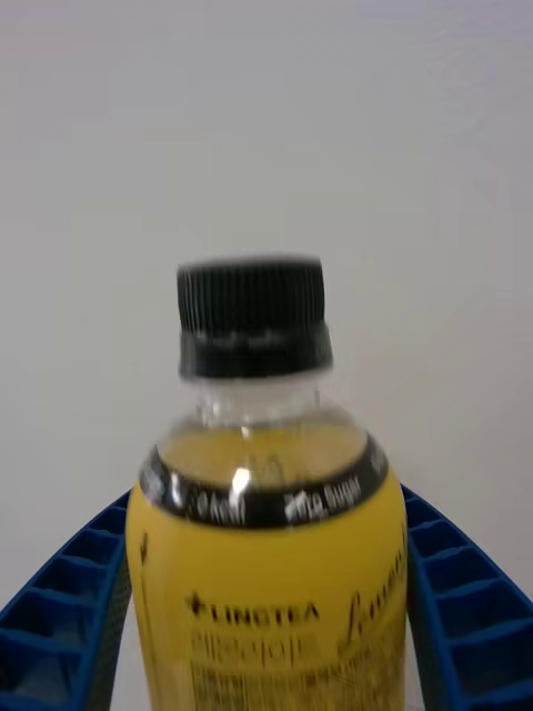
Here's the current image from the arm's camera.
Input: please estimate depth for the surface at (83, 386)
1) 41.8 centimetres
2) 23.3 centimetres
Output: 2
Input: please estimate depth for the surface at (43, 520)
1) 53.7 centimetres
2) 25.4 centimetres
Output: 2
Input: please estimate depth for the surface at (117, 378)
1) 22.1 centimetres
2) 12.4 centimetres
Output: 1
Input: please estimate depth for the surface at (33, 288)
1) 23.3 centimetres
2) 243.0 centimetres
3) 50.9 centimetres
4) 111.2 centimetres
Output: 1
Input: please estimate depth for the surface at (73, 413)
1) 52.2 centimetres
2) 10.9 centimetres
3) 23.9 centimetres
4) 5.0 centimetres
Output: 3
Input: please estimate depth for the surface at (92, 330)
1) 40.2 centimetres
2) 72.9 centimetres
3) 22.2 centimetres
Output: 3
